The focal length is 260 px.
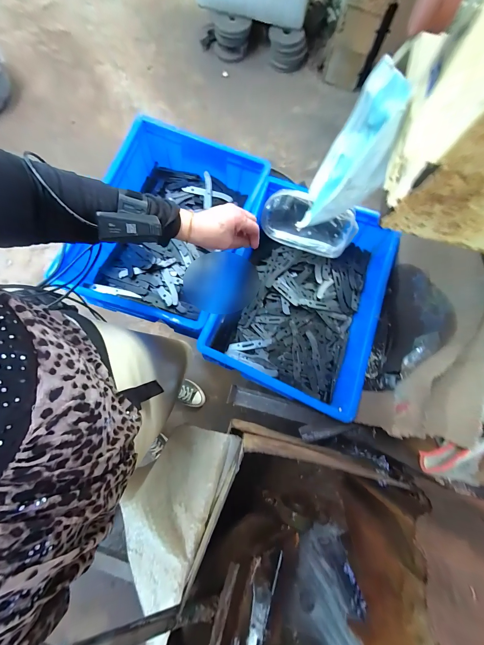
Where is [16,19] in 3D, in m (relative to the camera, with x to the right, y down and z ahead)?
(-1.353, -1.820, 1.535)

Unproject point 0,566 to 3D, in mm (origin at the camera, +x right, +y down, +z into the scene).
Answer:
(-135, 137, 144)

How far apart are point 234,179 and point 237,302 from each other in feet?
0.985

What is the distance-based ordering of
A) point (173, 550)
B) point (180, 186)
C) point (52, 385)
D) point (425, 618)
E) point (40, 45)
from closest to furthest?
point (52, 385)
point (425, 618)
point (173, 550)
point (180, 186)
point (40, 45)

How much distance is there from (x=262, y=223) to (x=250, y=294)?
16.9 cm

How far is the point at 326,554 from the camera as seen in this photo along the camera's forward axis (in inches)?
18.21

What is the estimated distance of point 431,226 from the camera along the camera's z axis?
0.206 m

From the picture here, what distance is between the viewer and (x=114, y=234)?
30.9 centimetres

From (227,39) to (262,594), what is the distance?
2.282 m

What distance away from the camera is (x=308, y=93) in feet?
5.068

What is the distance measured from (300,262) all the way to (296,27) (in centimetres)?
171.8

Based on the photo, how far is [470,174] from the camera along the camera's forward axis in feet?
0.512

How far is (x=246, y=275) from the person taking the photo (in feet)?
1.909

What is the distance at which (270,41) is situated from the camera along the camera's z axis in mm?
1432

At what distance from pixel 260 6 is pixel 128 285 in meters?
1.684

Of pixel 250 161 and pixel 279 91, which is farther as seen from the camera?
pixel 279 91

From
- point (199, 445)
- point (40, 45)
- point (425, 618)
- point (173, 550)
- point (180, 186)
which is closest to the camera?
point (425, 618)

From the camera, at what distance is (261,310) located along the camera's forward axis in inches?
22.36

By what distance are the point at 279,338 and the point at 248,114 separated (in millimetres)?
1442

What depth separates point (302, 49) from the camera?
1.445 meters

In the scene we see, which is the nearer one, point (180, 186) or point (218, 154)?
point (218, 154)

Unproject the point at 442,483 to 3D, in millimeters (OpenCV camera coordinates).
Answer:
(253, 203, 323)
